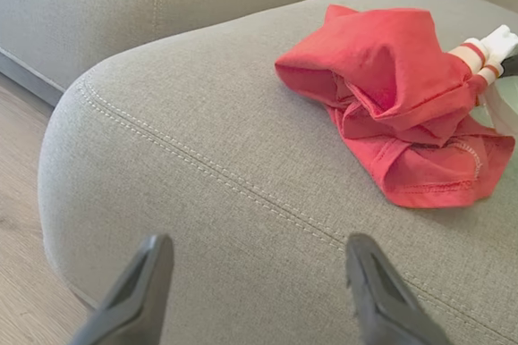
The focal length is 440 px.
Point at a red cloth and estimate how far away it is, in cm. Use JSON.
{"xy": [394, 88], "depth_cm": 28.7}
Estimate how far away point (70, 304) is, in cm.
57.9
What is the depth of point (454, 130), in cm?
30.5
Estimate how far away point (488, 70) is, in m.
0.305
